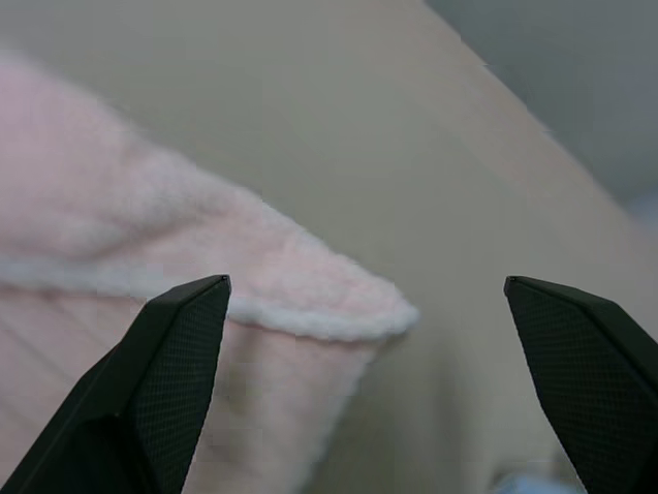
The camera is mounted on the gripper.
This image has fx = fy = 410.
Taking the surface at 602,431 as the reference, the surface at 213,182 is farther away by 0.089 metres.
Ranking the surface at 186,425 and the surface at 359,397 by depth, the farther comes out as the surface at 359,397.
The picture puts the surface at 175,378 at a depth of 0.070 metres.
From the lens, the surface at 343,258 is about 0.177 metres away.
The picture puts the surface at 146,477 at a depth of 0.061 metres.
